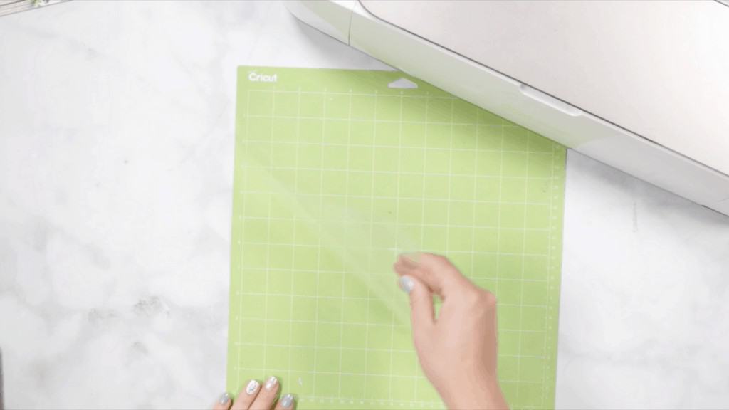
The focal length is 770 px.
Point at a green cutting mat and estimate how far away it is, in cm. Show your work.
Pixel: (376, 210)
Opposite edges: (236, 184), (557, 292)
Size in pixels = √((557 - 236)² + (292 - 184)²) = 339 px
Real size ≈ 34.0 cm
Distance from the camera = focal length · real size / size in pixels = 770 · 34.0 / 339 = 77.2 cm
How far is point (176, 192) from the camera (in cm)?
77.7
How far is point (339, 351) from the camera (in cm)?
77.7
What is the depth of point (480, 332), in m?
0.640
